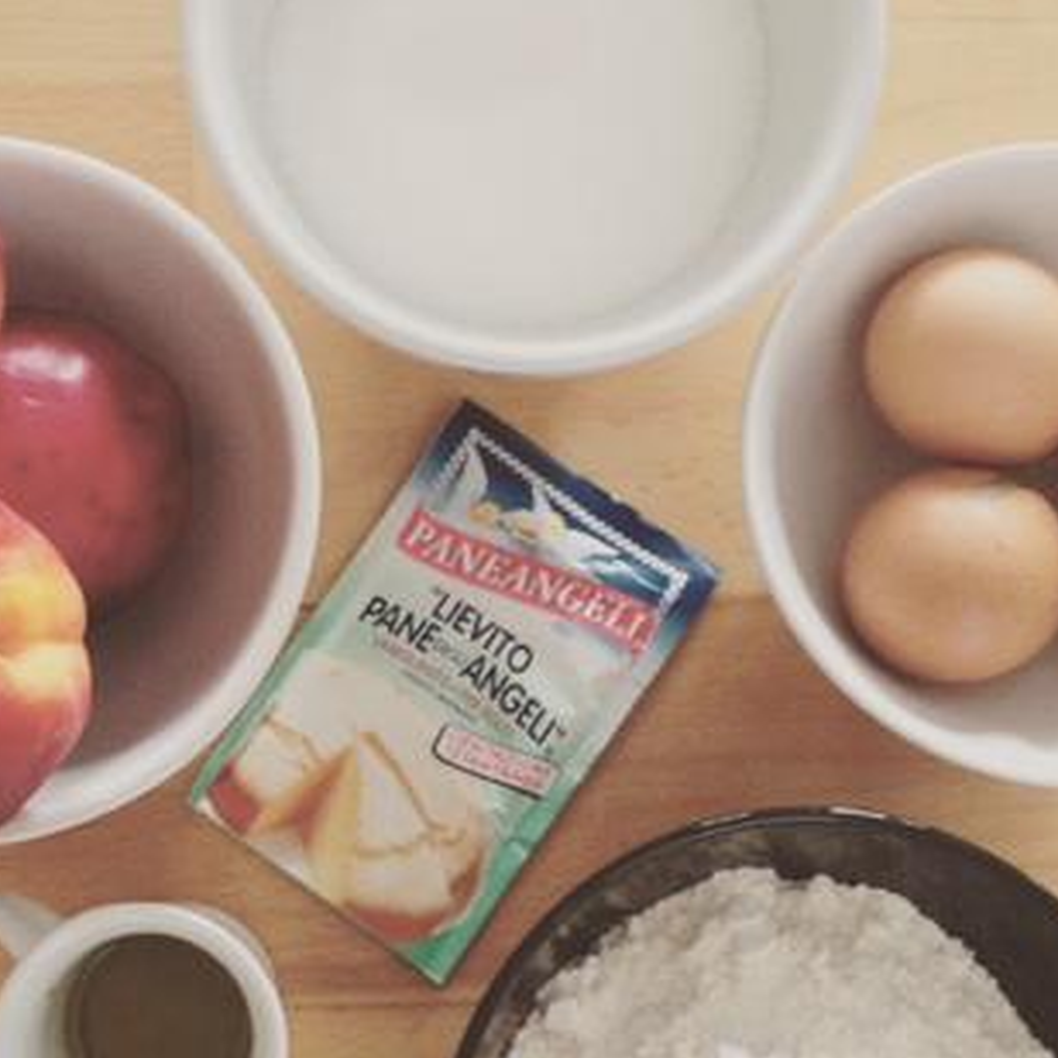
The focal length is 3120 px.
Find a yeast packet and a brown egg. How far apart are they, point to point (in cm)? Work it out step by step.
Yeast packet: pixel (455, 692), depth: about 67.6 cm
Brown egg: pixel (984, 358), depth: about 61.6 cm
Difference in the image plane: about 12.4 cm
Depth difference = 67.6 - 61.6 = 6.0 cm
Total distance = sqrt(difference in the image plane^2 + depth difference^2) = sqrt(12.4^2 + 6.0^2) = 13.8 cm
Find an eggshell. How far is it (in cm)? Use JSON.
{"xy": [956, 575], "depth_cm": 61.2}
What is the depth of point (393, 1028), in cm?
67.0
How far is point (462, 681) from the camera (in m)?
0.676
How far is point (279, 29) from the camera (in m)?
0.614
